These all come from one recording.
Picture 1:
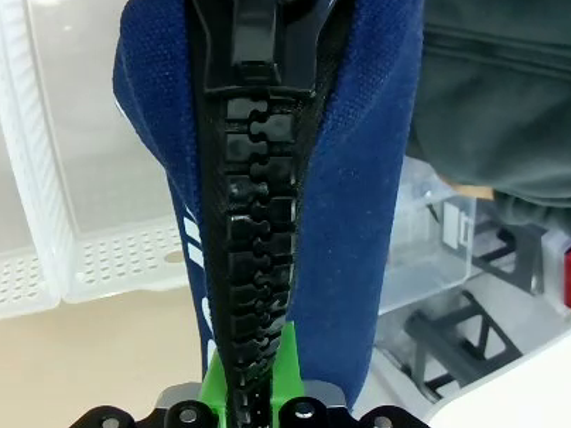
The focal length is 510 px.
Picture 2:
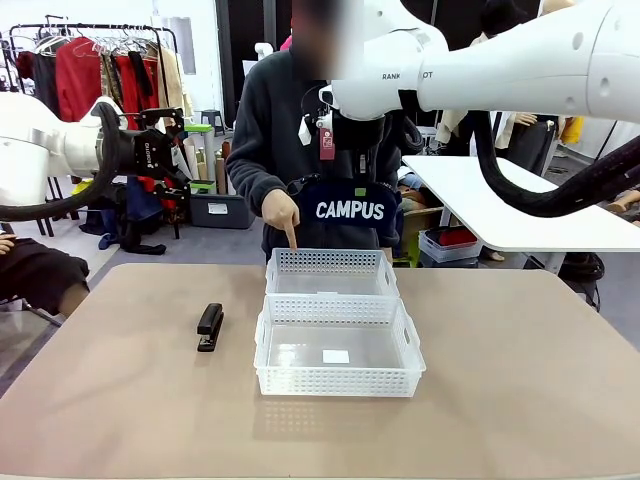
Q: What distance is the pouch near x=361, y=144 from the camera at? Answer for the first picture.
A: ~106mm
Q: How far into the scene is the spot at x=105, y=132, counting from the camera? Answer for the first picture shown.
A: ~374mm
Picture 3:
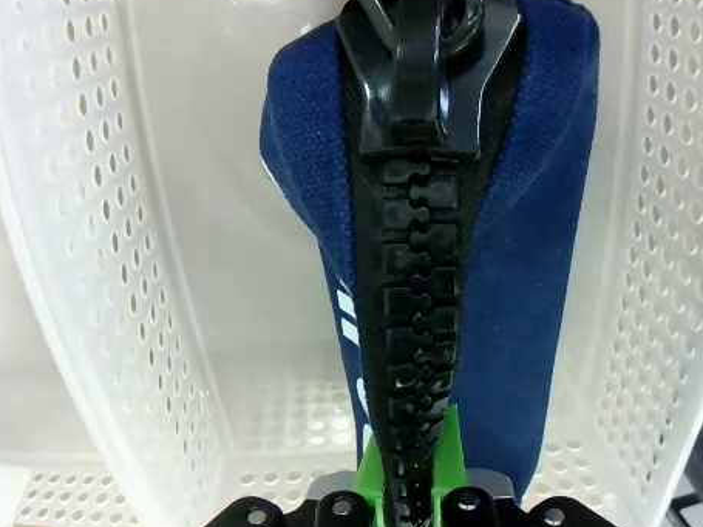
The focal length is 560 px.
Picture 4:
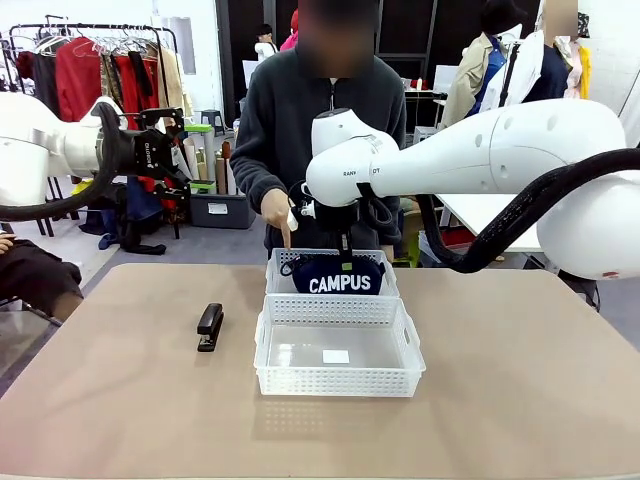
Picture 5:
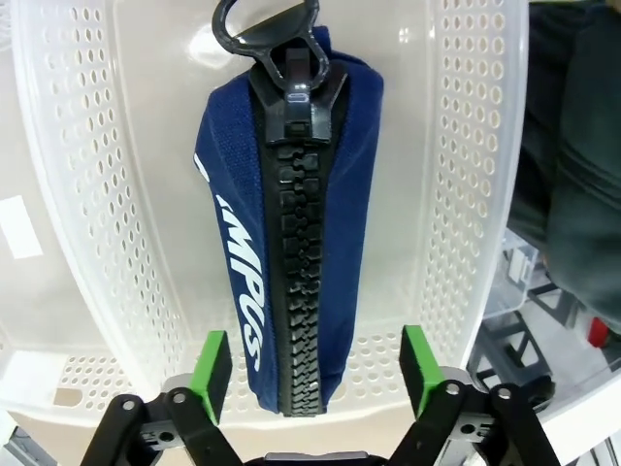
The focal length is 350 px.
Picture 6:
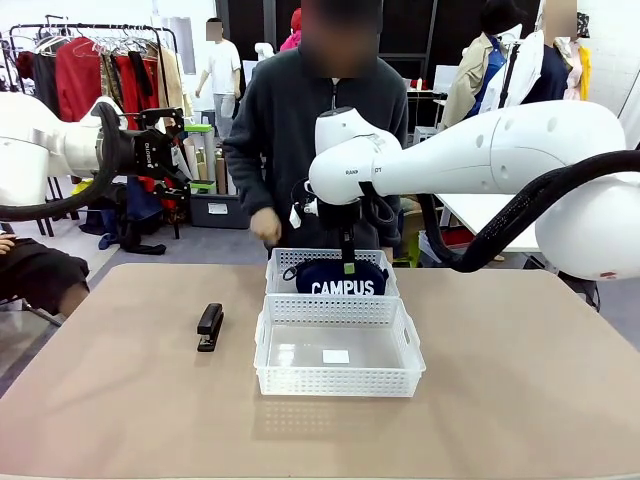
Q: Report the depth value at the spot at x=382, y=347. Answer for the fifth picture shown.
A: ~263mm
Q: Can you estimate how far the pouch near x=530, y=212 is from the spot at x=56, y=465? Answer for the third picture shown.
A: ~295mm
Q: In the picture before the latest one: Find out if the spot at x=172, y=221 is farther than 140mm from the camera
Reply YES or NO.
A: YES
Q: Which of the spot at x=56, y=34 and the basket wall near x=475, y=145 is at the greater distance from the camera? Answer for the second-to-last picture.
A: the basket wall near x=475, y=145
